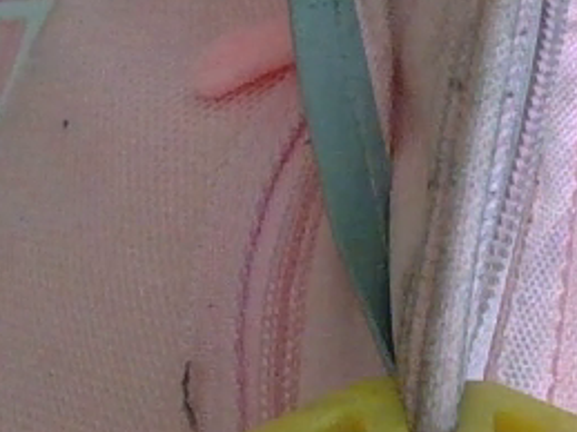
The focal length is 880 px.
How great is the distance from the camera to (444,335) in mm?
84

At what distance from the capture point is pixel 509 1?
0.306 ft

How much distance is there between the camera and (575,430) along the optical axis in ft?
0.258

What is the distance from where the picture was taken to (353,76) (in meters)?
0.112

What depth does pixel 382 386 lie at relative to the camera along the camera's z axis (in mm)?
90
